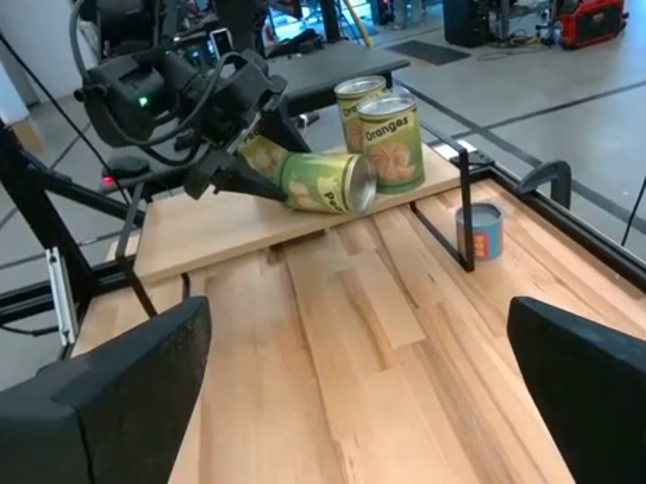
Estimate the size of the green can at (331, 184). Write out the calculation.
Actual size ~ 10.7 cm
Edge pixels: (281, 184), (375, 184)
Size in the image = 375 - 281 = 94 px
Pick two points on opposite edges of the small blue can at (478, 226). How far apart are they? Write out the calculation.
Actual size ~ 7.8 cm
Edge pixels: (477, 203), (481, 259)
Size in the image = sqrt((481 - 477)**2 + (259 - 203)**2) = 56 px
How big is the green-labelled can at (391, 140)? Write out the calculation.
Actual size ~ 11.3 cm
Edge pixels: (384, 93), (399, 191)
Size in the image = sqrt((399 - 384)**2 + (191 - 93)**2) = 99 px
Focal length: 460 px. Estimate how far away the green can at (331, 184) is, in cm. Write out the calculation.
Depth = focal length * actual size / size in the image = 460 * 10.7 / 94 = 52.4 cm
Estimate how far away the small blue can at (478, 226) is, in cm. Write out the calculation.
Depth = focal length * actual size / size in the image = 460 * 7.8 / 56 = 64.1 cm
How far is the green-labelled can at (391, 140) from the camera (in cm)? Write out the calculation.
Depth = focal length * actual size / size in the image = 460 * 11.3 / 99 = 52.5 cm
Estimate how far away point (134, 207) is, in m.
0.579
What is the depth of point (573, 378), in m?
0.085
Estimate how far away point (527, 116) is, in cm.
312.2
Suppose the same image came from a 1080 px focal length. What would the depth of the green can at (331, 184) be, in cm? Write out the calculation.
Depth = focal length * actual size / size in the image = 1080 * 10.7 / 94 = 122.9 cm
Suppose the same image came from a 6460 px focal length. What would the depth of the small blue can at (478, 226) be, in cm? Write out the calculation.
Depth = focal length * actual size / size in the image = 6460 * 7.8 / 56 = 899.8 cm
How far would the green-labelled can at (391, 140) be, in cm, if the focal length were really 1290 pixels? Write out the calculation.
Depth = focal length * actual size / size in the image = 1290 * 11.3 / 99 = 147.2 cm
